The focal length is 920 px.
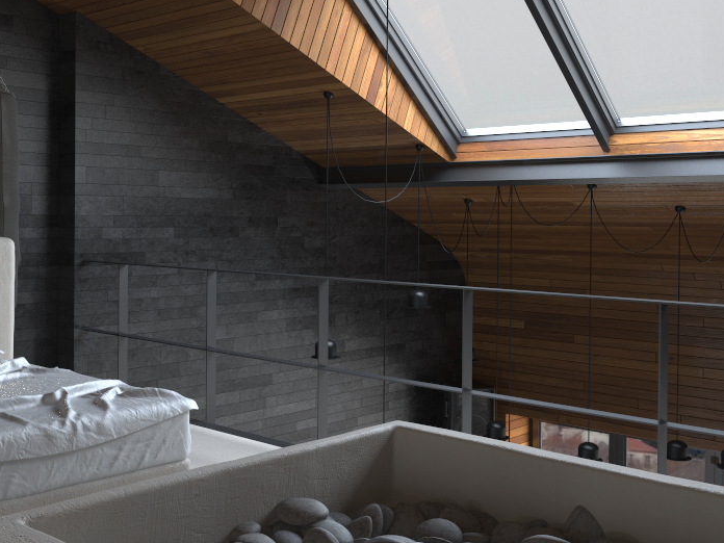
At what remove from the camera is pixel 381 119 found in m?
6.72

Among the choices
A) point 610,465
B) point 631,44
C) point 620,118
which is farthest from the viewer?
point 620,118

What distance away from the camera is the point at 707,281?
26.3ft

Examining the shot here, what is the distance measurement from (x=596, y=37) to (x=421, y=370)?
14.3 feet

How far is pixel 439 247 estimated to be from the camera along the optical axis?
944cm

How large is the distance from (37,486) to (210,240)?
4.68 meters

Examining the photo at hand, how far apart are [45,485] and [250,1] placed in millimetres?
3746

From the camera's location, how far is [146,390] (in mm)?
3046

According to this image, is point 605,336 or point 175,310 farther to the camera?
point 605,336

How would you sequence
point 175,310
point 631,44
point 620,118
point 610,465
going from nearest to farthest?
point 610,465
point 631,44
point 620,118
point 175,310

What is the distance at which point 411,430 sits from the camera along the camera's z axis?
2.85 m

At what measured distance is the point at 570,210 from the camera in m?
7.56

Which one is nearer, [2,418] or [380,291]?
[2,418]

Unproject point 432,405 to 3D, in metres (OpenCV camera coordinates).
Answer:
(0.71, 1.35, 9.46)

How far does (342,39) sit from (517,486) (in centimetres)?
429

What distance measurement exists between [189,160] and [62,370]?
3760 mm

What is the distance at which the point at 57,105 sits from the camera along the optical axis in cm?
641

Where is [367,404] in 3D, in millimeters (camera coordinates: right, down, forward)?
(52, 1239, 8717)

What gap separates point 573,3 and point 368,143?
211 cm

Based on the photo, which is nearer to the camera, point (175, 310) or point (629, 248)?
point (175, 310)

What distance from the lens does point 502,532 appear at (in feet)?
8.02

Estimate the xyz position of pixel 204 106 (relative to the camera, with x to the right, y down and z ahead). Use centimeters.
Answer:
(-123, -128, 711)

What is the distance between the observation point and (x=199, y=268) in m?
5.53
